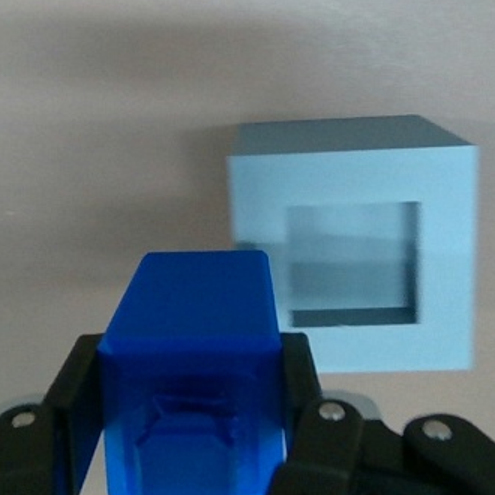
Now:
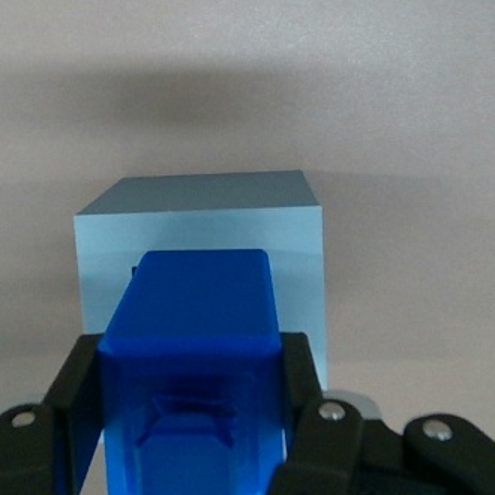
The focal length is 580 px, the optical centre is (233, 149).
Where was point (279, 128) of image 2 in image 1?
[405, 74]
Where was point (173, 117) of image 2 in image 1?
[297, 60]
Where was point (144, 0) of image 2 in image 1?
out of view
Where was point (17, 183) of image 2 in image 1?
[135, 122]
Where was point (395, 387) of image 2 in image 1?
out of view
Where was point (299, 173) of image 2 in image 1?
[425, 120]
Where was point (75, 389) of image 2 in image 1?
on the gripper
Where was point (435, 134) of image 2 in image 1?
out of view
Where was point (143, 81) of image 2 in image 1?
[269, 22]
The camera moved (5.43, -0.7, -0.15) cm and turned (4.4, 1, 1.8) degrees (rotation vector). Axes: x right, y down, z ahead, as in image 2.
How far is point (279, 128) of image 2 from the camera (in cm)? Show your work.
Same point in image 1: (405, 74)
Lens distortion: small
Corrected for the turn = (405, 74) rotated by (-4.4, -1, -1.8) degrees = (391, 114)
Parallax in x = 391 - 279 = 112 px
Pixels from centre = 391 - 233 = 158 px
Depth = (focal length · move right - pixels from centre · move ahead) / parallax = (580 · 5.43 - 158 · (-0.15)) / 112 = (3149.4 - (-23.7)) / 112 = 3173.1 / 112 = 28.3 cm
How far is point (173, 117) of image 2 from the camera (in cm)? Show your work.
Same point in image 1: (297, 60)
Lens distortion: small
Corrected for the turn = (297, 60) rotated by (-4.4, -1, -1.8) degrees = (284, 103)
Parallax in x = 284 - 173 = 111 px
Pixels from centre = 284 - 233 = 51 px
Depth = (focal length · move right - pixels from centre · move ahead) / parallax = (580 · 5.43 - 51 · (-0.15)) / 111 = (3149.4 - (-7.65)) / 111 = 3157.05 / 111 = 28.4 cm
